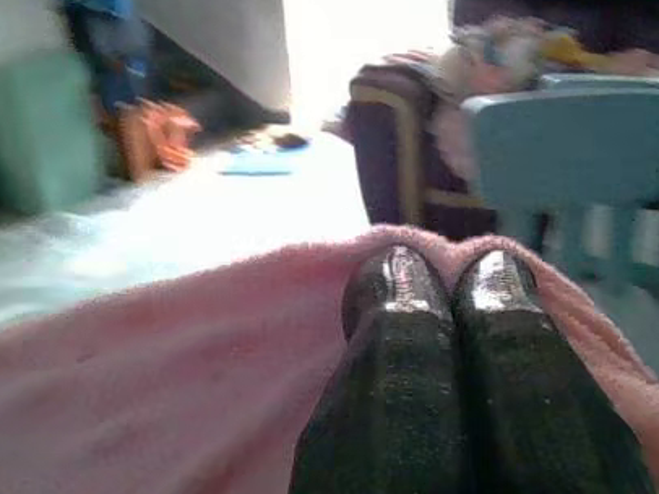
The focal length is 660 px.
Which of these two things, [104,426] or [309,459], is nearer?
[309,459]

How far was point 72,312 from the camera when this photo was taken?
135 millimetres

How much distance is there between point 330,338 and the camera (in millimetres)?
106

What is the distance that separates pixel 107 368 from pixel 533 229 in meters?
1.041

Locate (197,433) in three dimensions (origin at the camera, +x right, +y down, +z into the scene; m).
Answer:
(-0.020, 0.028, 0.104)

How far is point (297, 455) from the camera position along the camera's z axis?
0.063 meters

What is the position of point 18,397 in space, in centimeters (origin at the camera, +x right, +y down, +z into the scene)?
(-5.4, 2.6, 12.2)

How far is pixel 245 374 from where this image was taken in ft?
0.353

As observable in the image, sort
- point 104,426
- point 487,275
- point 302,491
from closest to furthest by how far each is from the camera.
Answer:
point 302,491
point 487,275
point 104,426

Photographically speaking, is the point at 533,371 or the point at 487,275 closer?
the point at 533,371

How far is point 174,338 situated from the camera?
11.7 centimetres

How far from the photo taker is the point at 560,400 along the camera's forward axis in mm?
62

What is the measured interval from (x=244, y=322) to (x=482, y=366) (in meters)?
0.053

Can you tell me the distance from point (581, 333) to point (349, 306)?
41 millimetres

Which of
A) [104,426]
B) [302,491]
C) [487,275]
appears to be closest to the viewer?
[302,491]

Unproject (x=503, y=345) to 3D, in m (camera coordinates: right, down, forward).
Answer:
(0.019, 0.010, 0.070)

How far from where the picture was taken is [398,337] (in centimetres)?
7.0

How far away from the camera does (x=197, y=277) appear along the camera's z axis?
122 mm

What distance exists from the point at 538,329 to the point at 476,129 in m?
0.981

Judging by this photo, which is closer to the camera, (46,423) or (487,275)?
(487,275)

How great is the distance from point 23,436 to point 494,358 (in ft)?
0.275

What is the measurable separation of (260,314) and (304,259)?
12 millimetres

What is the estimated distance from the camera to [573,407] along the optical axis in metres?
0.062
